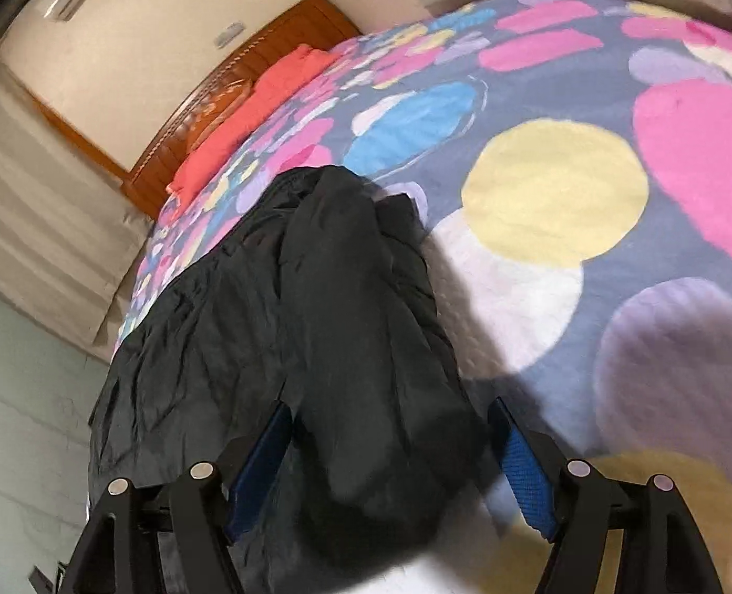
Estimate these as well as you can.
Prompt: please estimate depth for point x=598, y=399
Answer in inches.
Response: About 3.2 inches.

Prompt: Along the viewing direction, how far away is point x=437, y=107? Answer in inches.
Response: The depth is 9.5 inches.

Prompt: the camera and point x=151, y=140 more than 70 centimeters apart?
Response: yes

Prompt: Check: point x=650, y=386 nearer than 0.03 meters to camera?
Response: no

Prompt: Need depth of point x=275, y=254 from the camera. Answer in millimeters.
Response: Roughly 208 millimeters.

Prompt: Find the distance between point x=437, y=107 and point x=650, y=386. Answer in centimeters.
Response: Approximately 26.2 centimeters.

